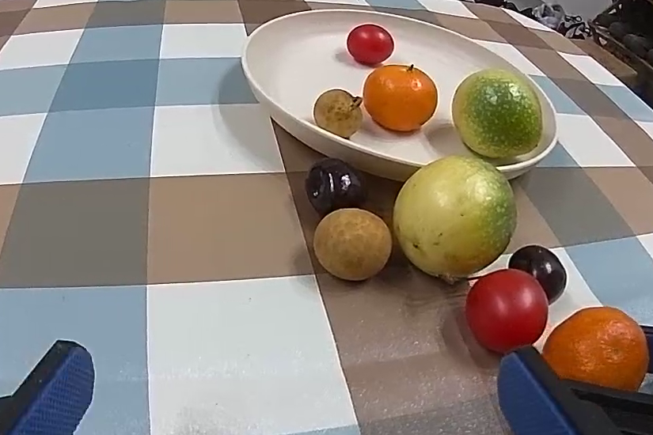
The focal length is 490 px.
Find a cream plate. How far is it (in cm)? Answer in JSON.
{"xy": [298, 57], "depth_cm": 37.5}
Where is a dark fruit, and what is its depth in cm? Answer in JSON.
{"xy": [535, 260], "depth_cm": 21.5}
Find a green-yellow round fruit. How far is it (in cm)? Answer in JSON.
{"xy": [456, 210], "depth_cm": 20.0}
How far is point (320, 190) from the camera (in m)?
0.242
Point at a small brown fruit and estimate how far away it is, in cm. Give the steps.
Pixel: (350, 242)
Edges: (313, 244), (391, 244)
Apparent span = 391 - 313 = 78 px
Actual span ~ 3.4 cm
Depth = focal length * actual span / apparent span = 490 * 3.4 / 78 = 21.4 cm
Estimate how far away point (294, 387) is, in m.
0.180
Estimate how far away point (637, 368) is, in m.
0.142
